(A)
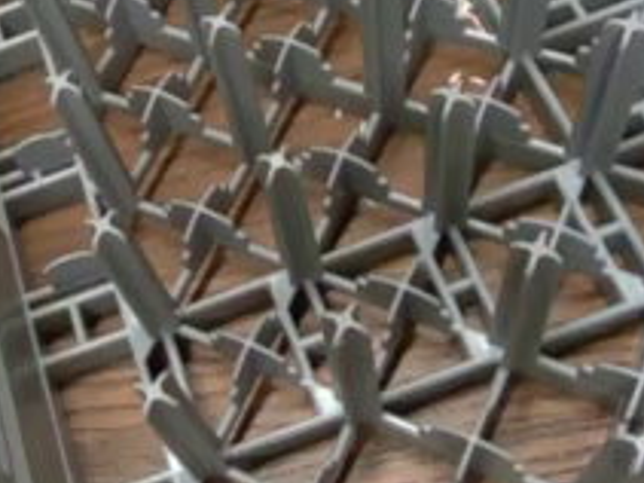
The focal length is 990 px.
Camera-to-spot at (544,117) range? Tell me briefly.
0.372 m or so.
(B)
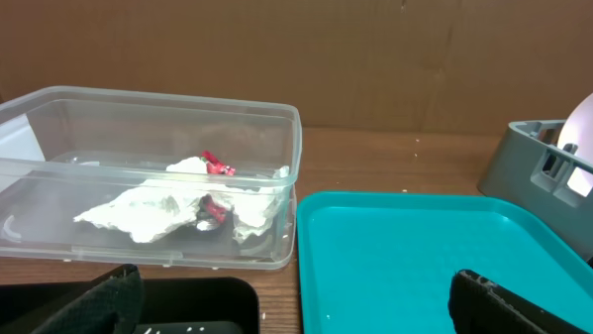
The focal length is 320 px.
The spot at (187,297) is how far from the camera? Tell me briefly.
It's about 0.244 m away.
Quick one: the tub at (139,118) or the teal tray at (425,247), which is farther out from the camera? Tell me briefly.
Farther: the tub
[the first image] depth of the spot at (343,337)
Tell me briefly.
Its depth is about 0.262 m.
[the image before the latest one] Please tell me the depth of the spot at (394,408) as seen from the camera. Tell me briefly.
Close to 0.331 m.
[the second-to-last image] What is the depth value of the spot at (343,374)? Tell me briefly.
It's roughly 0.290 m from the lens.
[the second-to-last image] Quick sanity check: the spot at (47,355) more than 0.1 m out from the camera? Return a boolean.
True
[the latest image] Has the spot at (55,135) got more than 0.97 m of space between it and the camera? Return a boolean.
False
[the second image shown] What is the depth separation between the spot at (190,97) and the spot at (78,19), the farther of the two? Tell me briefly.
Just about 0.091 m.
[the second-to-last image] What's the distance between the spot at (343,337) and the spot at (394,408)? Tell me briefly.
~0.077 m
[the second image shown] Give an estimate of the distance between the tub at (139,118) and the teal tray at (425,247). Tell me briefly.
0.382 m or so.
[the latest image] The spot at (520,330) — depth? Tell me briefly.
Roughly 0.067 m from the viewpoint.
